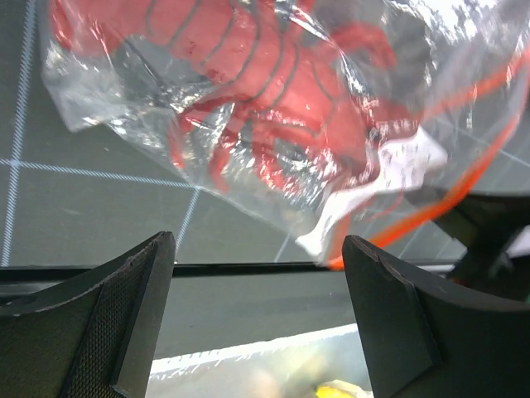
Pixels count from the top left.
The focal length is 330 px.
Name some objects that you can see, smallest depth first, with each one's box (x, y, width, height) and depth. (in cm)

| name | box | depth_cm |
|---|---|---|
| red plastic toy lobster | [50, 0, 367, 190] | 19.9 |
| clear plastic bag | [146, 324, 225, 74] | 46.6 |

